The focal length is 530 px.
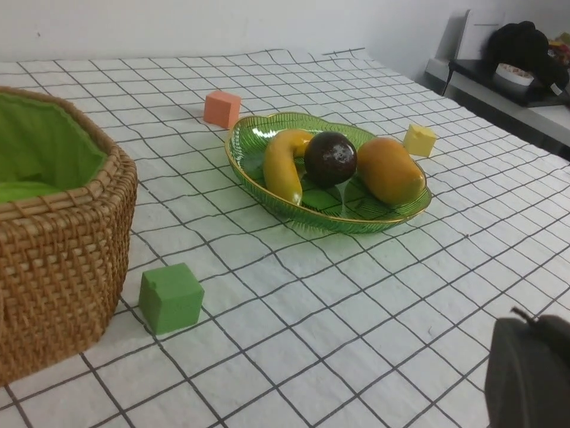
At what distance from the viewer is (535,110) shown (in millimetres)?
1118

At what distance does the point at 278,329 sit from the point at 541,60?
1031 millimetres

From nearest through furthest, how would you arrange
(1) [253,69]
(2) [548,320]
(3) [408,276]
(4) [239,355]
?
(2) [548,320] < (4) [239,355] < (3) [408,276] < (1) [253,69]

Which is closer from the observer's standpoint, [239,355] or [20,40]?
[239,355]

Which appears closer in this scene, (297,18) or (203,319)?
(203,319)

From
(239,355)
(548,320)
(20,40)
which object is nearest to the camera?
(548,320)

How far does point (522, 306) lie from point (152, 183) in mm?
428

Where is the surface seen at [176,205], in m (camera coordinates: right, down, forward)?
(-0.115, -0.008, 0.578)

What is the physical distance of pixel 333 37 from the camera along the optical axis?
1.10 metres

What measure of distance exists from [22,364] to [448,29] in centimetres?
123.0

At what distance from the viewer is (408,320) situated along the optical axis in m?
0.51

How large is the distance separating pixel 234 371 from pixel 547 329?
1.103ft

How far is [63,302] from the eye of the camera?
348mm

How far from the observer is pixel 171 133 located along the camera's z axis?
712 millimetres

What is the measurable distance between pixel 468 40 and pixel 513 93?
20.0cm

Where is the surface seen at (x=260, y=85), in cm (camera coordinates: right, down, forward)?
(-4.2, -22.4, 94.0)

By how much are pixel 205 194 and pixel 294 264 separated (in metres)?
0.14

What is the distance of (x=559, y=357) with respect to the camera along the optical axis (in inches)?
3.72

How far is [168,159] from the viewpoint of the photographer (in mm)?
657

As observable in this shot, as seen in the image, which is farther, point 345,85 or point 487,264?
point 345,85

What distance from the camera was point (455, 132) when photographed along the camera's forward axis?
1.00 meters

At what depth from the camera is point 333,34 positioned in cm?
109.9

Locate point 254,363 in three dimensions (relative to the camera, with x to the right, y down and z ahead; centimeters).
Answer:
(-2.4, 11.8, 42.4)
